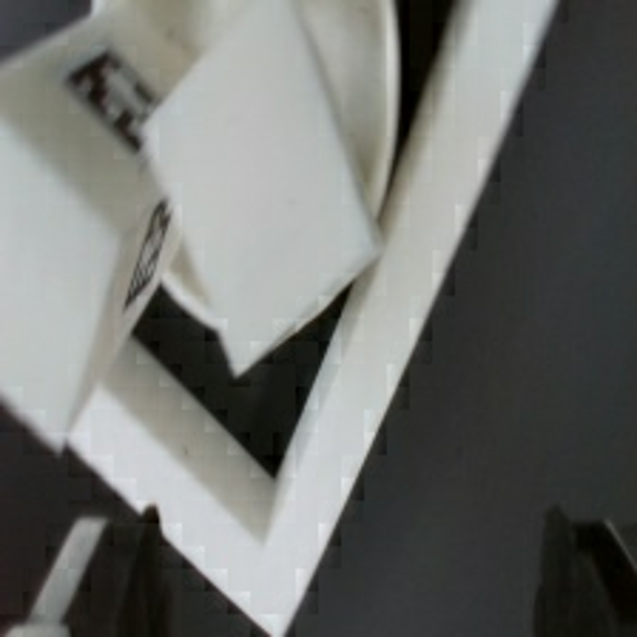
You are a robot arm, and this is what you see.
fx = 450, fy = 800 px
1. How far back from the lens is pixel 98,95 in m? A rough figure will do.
Approximately 0.12 m.
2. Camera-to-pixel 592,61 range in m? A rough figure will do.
It's about 0.18 m away.
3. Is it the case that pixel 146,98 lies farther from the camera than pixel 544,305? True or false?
False.
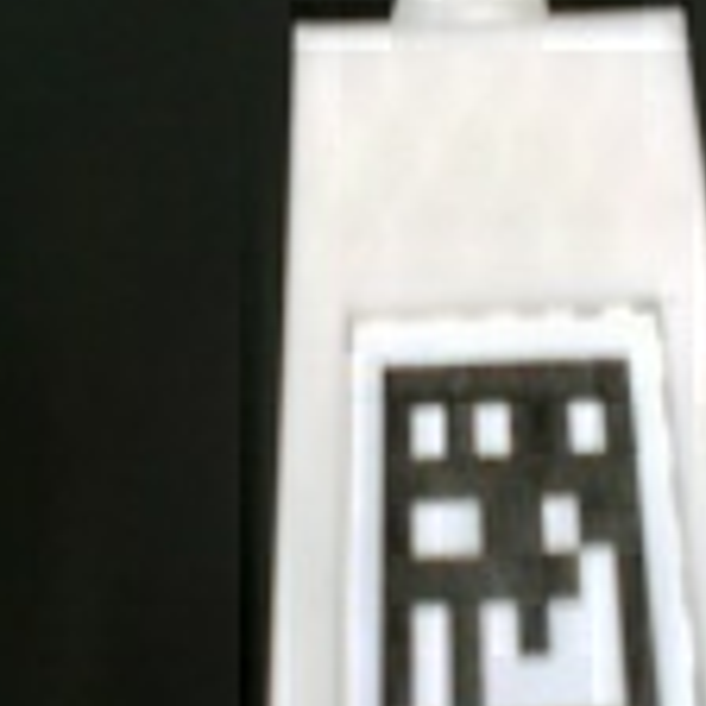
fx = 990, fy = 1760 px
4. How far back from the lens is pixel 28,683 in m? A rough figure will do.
Approximately 0.12 m.
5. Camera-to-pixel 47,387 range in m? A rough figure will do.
It's about 0.13 m away.
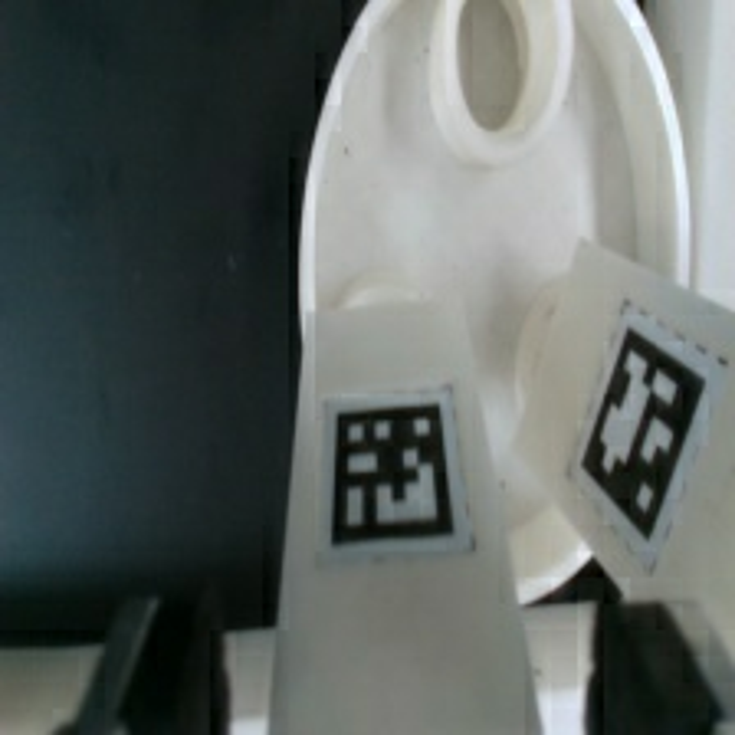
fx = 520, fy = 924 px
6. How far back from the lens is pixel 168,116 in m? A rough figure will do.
Approximately 0.15 m.
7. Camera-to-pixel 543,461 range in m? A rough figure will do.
It's about 0.14 m away.
